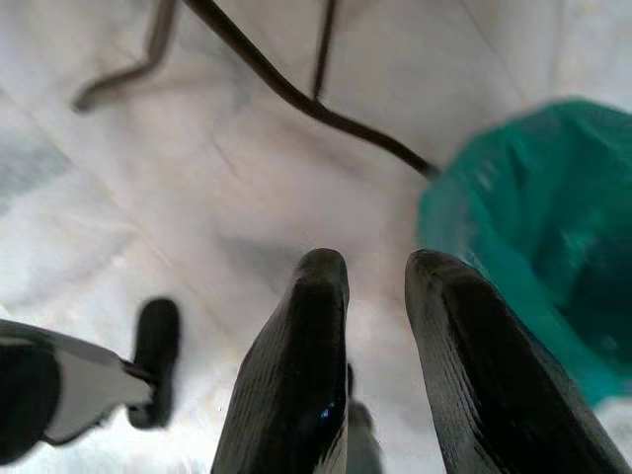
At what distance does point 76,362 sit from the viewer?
375mm

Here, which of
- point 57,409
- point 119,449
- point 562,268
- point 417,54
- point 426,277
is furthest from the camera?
point 417,54

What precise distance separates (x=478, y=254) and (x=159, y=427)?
0.534 metres

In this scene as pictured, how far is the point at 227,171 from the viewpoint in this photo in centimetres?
66.2

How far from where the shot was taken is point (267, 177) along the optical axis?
0.658m

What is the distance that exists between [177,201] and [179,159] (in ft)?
0.241

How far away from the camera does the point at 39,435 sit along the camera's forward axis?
1.100ft

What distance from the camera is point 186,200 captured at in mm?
657

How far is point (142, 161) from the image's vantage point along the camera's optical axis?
0.670 meters

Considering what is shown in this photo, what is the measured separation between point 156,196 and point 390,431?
0.522 meters

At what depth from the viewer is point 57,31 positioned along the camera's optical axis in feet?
2.545

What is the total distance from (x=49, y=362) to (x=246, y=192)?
380mm

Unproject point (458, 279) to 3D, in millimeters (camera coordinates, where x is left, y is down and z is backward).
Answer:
(-27, 9, -76)

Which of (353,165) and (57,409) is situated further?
(353,165)

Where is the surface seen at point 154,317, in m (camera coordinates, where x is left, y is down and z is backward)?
(0.252, 0.128, -0.614)

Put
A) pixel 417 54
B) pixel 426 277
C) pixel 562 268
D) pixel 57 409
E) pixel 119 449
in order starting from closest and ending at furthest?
1. pixel 426 277
2. pixel 57 409
3. pixel 562 268
4. pixel 119 449
5. pixel 417 54

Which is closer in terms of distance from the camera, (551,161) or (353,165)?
(551,161)

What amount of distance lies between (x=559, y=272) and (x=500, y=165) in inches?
9.52

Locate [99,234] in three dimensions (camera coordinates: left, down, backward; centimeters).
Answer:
(35.9, 0.0, -65.1)

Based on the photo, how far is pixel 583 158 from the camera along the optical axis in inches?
15.60

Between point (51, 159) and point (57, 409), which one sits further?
point (51, 159)

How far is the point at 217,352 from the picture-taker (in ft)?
2.035

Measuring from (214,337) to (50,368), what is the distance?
294 millimetres
